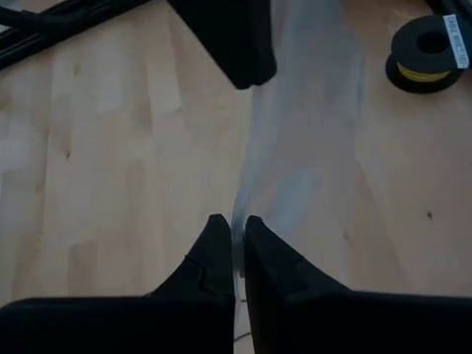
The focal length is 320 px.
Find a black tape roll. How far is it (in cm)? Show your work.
Location: (421, 44)
Edge pixels: (407, 24), (431, 91)
Apparent size = sqrt((431 - 407)**2 + (91 - 24)**2) = 71 px
Actual size ~ 7.0 cm
Depth = focal length * actual size / apparent size = 320 * 7.0 / 71 = 31.5 cm
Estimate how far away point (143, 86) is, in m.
0.448
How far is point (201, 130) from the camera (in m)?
0.388
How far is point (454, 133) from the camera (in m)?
0.292
